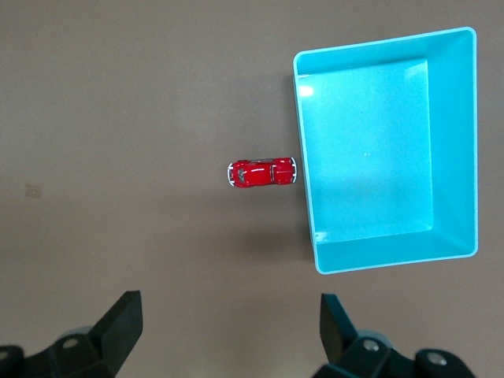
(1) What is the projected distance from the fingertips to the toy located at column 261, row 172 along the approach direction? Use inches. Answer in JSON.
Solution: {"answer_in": 13.4}
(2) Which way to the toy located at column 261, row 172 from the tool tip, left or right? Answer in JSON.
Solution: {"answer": "right"}
